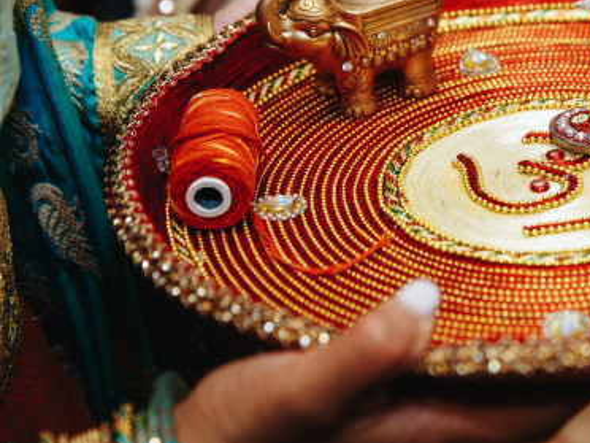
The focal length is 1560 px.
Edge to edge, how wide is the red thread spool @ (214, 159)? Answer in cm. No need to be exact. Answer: 3
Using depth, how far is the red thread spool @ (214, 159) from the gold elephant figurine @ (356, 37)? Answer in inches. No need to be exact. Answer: 3
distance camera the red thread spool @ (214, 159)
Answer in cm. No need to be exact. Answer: 58
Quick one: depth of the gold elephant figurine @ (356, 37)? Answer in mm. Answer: 628
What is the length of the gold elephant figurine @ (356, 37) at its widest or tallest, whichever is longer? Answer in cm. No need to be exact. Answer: 7
